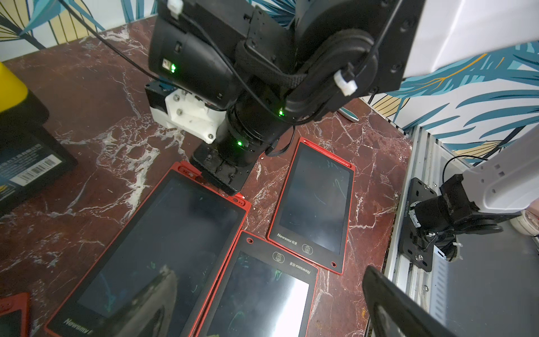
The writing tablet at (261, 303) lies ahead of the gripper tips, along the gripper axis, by 9.5 cm.
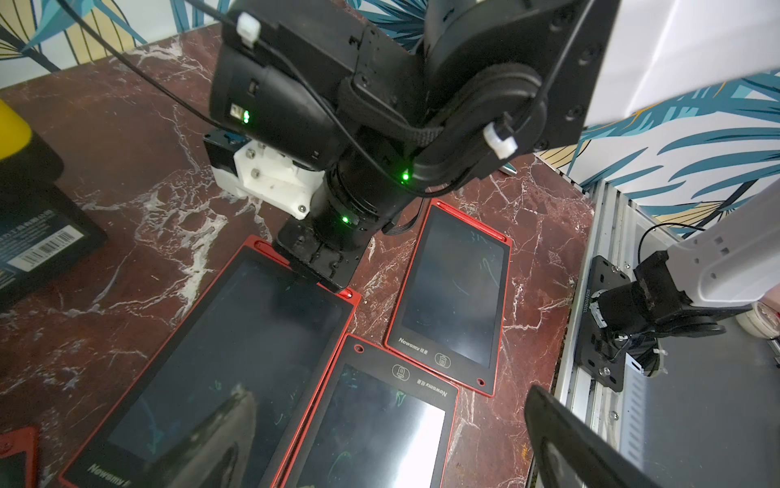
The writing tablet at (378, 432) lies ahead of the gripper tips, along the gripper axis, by 10.0 cm.
